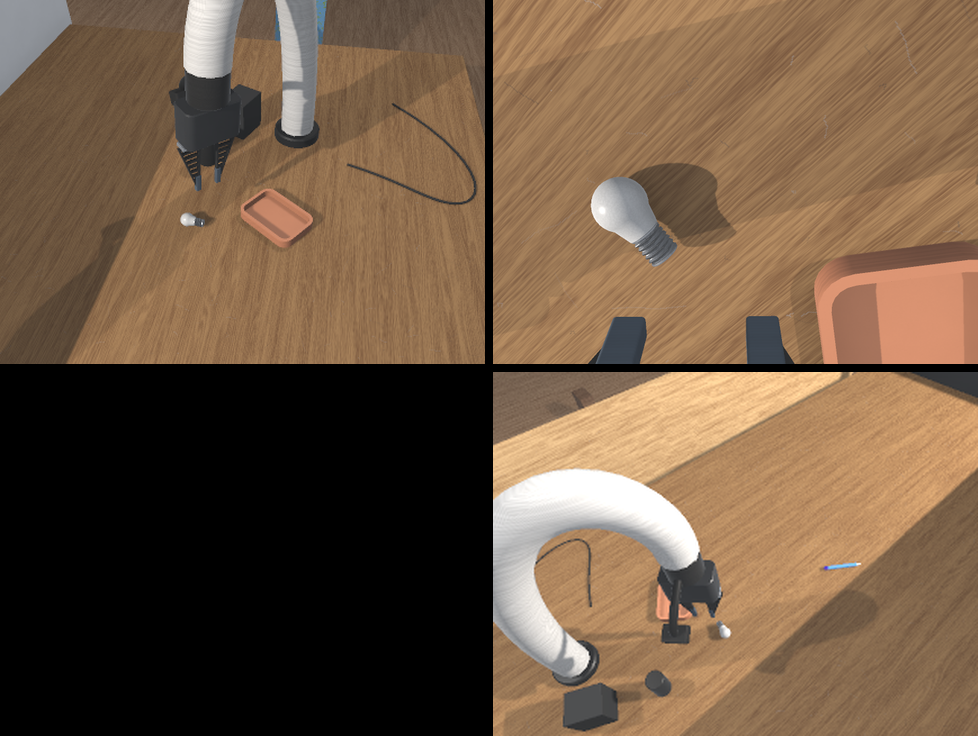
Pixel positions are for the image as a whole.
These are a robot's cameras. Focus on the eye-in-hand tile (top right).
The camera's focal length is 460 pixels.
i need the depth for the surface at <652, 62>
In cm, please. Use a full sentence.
Relative to the camera, the surface at <652, 62> sits at a depth of 17.8 centimetres.
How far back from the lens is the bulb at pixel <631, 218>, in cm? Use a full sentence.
In this image, the depth of the bulb at pixel <631, 218> is roughly 17.8 centimetres.
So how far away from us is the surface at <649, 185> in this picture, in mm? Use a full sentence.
The camera is separated from the surface at <649, 185> by 195 millimetres.
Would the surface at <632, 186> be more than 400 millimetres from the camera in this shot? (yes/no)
no
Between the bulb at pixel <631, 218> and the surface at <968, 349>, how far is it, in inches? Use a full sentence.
As the crow flies, the surface at <968, 349> to the bulb at pixel <631, 218> is 6.5 inches.
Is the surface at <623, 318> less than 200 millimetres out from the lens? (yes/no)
yes
